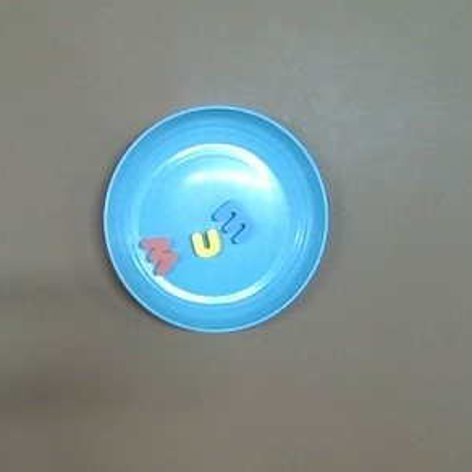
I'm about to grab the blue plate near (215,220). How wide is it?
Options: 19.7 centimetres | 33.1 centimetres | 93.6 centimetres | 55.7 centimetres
19.7 centimetres
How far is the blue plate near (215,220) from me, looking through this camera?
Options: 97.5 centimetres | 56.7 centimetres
56.7 centimetres
